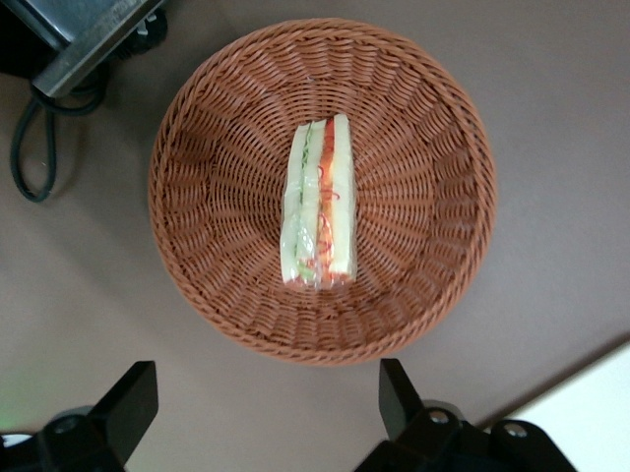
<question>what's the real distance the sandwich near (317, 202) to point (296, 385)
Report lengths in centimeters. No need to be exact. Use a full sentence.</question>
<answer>In the real scene, the sandwich near (317, 202) and point (296, 385) are separated by 24 centimeters, point to point.</answer>
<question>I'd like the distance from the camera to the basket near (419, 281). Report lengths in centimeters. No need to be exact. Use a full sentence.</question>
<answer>The depth of the basket near (419, 281) is 36 centimeters.</answer>
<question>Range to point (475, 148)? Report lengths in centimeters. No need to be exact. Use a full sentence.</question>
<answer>In this image, the depth of point (475, 148) is roughly 30 centimeters.</answer>
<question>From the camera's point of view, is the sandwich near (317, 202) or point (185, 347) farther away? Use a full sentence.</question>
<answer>Between point (185, 347) and the sandwich near (317, 202), the more distant from the lens is point (185, 347).</answer>
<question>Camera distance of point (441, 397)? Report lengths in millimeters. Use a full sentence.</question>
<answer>From where the picture was taken, point (441, 397) is about 413 millimeters away.</answer>
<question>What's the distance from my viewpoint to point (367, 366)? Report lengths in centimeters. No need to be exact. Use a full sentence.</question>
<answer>Seen from the camera, point (367, 366) lies at a depth of 41 centimeters.</answer>
